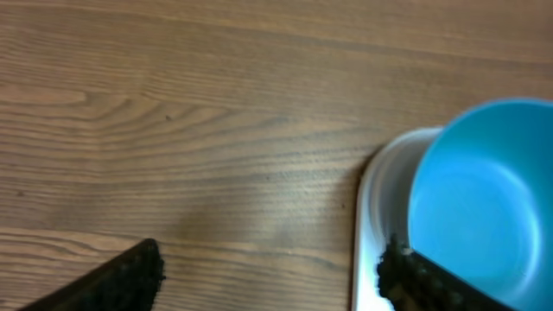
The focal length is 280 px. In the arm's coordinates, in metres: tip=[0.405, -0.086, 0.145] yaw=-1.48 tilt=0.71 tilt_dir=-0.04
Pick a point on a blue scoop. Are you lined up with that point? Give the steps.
Blue scoop: pixel (480, 215)
Going straight down, the gripper lands at: (256, 237)
Offset right in the picture ≈ 0.174 m
Offset up in the picture ≈ 0.018 m
Picture right, in the arm's axes = (cos(yaw), sin(yaw)) = (cos(-1.48), sin(-1.48)) = (0.091, -0.996)
Picture up, in the arm's axes = (-sin(yaw), cos(yaw)) = (0.996, 0.091)
Move = offset right × picture right + offset up × picture up = 0.174 × (0.091, -0.996) + 0.018 × (0.996, 0.091) = (0.034, -0.172) m
Target = tip + move = (0.405, -0.086) + (0.034, -0.172) = (0.439, -0.258) m
Distance to move = √(0.034² + (-0.172)²) = 0.175 m
Lined up (within 0.02 m)? 0.175 ≥ 0.02, so no
